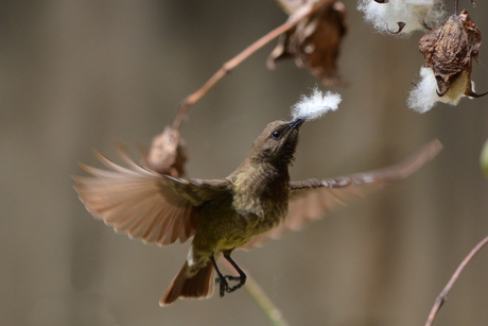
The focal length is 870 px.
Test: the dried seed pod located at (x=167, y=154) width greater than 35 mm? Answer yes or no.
no
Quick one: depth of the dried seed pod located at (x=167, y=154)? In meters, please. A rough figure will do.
roughly 0.33 m
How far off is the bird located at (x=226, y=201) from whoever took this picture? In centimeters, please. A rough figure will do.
roughly 29 cm
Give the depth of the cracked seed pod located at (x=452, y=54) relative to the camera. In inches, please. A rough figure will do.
roughly 9 in
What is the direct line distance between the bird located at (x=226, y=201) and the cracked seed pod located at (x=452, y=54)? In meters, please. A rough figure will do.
roughly 0.09 m
